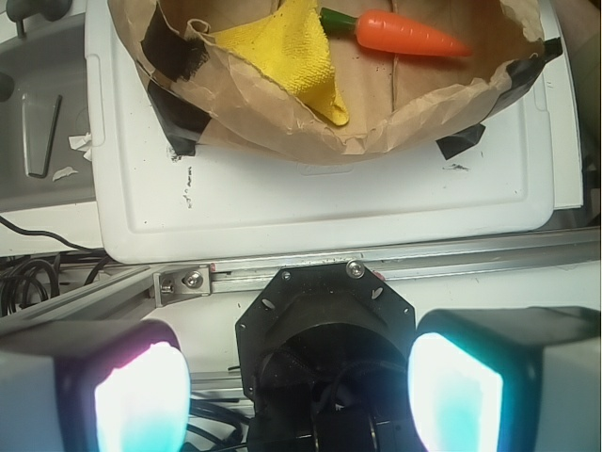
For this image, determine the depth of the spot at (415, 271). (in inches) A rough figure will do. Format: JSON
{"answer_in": 11}

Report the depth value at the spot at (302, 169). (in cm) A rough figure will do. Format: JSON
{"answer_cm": 29}

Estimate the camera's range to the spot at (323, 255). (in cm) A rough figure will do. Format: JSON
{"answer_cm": 29}

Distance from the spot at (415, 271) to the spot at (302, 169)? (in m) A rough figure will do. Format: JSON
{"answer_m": 0.14}

